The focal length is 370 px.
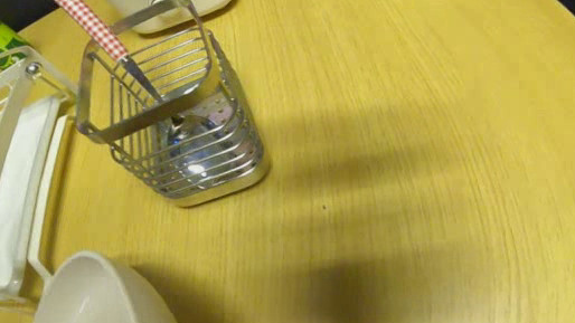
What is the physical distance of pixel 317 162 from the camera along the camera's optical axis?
0.741 ft

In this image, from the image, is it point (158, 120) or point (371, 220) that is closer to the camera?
point (158, 120)

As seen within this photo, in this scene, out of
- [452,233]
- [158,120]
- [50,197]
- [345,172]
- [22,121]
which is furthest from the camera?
[22,121]

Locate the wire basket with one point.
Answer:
(178, 120)

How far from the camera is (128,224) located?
0.239m

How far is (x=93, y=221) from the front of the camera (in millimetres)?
250

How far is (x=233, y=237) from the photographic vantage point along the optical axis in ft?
0.694

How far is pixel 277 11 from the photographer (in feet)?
1.080

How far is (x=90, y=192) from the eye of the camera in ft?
0.877

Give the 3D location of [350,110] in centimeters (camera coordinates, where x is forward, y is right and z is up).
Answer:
(24.1, 4.3, 3.9)

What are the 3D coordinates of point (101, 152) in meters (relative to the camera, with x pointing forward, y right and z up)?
(0.290, -0.160, 0.012)

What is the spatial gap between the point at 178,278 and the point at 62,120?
0.733 ft

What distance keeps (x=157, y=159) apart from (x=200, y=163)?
0.024 meters

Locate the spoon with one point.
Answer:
(100, 32)

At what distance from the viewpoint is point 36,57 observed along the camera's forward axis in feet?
0.890

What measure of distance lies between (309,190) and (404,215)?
5.8cm

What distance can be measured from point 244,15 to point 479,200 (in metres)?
0.281

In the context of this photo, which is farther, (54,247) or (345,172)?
(54,247)

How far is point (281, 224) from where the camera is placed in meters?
0.209

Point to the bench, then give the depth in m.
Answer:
(451, 184), 0.196 m
